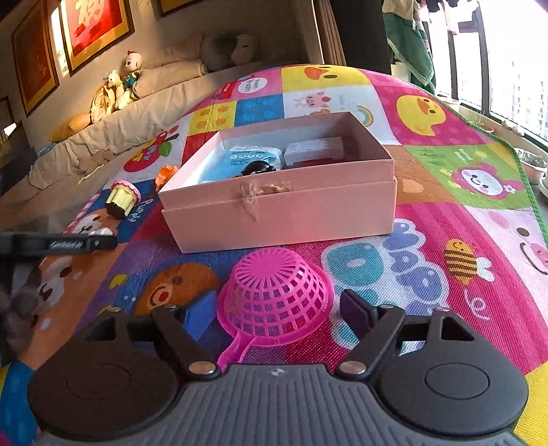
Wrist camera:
Pixel (181, 202) appears at a camera distance of 203 mm.
The depth of pixel (340, 275) is 182 mm.
Seen from the camera, pixel (181, 109) lies further off than pixel (319, 246) by about 957 mm.
Along the camera's viewing axis, pixel (378, 428) is 36 mm out.
